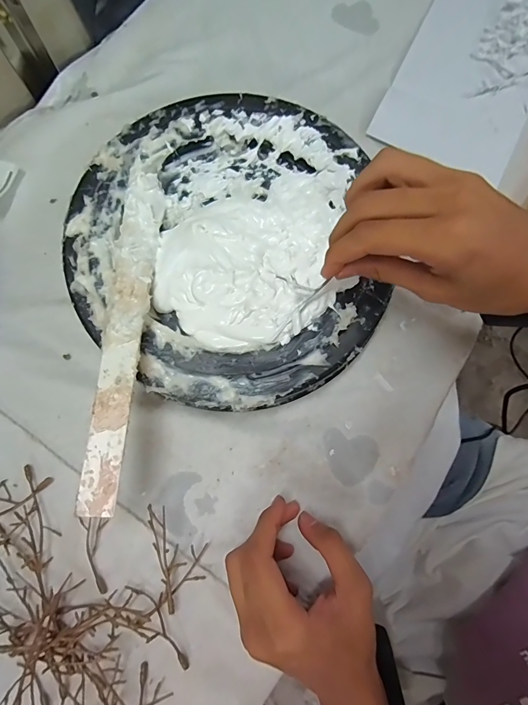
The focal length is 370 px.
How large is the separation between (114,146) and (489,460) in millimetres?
473

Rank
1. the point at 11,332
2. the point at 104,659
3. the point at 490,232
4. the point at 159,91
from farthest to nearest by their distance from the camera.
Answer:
the point at 159,91, the point at 11,332, the point at 104,659, the point at 490,232

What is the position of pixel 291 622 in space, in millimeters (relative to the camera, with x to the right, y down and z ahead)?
(17, 169, 230)

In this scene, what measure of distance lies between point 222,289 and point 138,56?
12.57 inches

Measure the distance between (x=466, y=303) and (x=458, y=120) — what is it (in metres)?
0.276

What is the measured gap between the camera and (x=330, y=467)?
30.4cm

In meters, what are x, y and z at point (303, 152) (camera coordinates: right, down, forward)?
(0.034, -0.176, 0.324)

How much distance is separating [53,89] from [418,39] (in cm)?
39.8

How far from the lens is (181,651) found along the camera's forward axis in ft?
0.931

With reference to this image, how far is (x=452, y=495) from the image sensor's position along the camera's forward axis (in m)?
0.371

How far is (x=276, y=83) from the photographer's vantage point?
0.400 metres

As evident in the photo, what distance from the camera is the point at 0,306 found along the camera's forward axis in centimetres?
33.5

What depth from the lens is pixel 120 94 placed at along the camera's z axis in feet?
1.233

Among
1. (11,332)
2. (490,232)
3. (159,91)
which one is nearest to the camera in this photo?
(490,232)

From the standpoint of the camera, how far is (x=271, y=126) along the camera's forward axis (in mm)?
324

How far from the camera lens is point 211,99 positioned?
1.099 ft

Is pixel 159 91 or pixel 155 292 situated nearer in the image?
pixel 155 292

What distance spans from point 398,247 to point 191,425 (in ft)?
0.699

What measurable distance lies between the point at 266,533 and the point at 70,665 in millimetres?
185

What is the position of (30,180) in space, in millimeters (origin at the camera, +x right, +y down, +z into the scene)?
(-223, -164, 352)

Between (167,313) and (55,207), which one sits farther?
(55,207)

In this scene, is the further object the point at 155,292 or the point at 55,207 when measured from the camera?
the point at 55,207

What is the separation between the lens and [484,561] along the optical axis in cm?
33.9
